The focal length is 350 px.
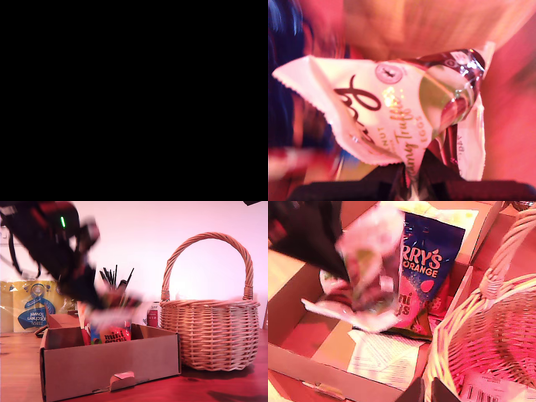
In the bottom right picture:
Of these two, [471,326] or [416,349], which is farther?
[416,349]

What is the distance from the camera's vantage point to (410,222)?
412 millimetres

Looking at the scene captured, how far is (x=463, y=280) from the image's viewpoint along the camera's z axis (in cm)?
42.2

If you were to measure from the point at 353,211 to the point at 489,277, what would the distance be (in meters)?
0.30

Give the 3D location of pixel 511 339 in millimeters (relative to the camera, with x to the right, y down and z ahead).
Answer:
(120, 42, 376)

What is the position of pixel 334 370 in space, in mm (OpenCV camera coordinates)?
(-66, 67, 342)

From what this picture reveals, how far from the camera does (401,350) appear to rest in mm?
428

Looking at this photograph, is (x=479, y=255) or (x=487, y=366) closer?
(x=487, y=366)

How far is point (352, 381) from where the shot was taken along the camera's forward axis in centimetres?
34.6

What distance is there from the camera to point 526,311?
346 millimetres

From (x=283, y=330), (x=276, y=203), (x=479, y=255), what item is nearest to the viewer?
(x=276, y=203)

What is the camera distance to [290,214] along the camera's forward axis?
317mm

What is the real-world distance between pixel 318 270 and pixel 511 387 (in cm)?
28.1

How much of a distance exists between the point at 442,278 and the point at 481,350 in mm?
105

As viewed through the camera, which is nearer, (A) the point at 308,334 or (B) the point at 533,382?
(B) the point at 533,382

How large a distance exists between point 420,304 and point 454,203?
0.812ft

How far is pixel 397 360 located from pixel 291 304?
14.7cm

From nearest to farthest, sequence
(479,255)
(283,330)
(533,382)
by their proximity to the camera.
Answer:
1. (533,382)
2. (283,330)
3. (479,255)

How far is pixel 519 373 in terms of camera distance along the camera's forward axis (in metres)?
0.38

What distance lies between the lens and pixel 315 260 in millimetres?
351

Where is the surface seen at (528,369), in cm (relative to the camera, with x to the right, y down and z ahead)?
(14.3, 7.7, 38.7)

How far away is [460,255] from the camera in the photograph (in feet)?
1.50

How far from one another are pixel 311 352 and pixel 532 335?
10.22 inches
